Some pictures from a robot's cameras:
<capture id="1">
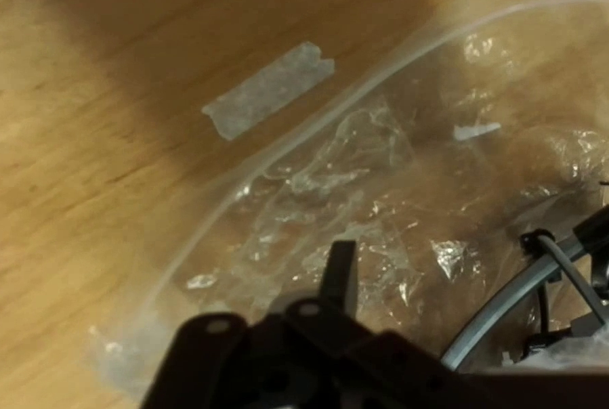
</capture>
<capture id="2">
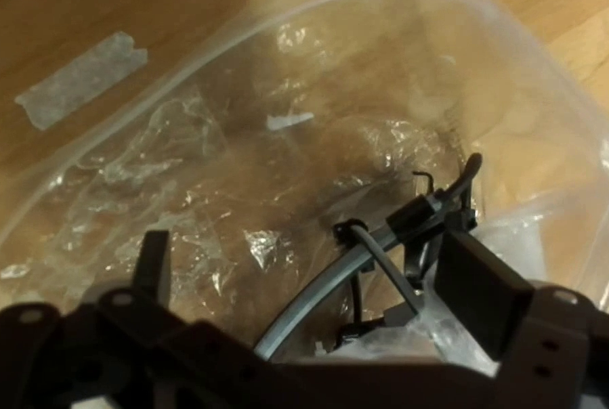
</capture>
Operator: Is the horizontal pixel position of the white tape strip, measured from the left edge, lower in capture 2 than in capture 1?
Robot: Yes.
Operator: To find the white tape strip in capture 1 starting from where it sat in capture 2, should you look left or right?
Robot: Right.
